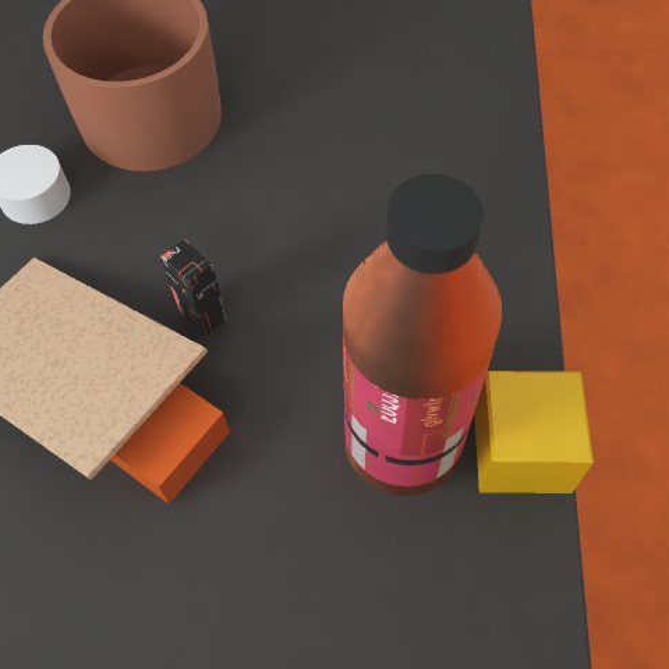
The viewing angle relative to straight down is 29 deg.
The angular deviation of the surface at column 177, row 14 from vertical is 0 deg.
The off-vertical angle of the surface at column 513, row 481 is 0 deg.
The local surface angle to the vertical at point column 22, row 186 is 90 deg.
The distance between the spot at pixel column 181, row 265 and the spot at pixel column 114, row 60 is 20 centimetres.
